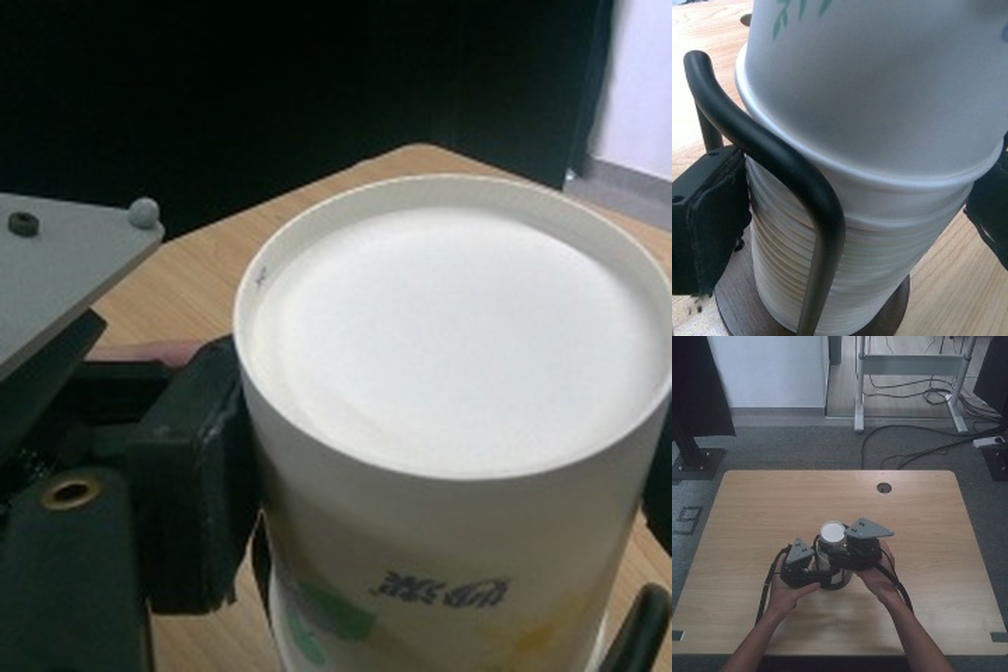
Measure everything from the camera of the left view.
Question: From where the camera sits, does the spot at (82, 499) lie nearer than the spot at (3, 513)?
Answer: yes

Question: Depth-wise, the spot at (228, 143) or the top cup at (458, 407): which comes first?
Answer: top cup at (458, 407)

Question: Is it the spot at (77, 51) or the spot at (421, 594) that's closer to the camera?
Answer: spot at (421, 594)

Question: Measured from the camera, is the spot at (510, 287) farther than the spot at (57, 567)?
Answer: yes

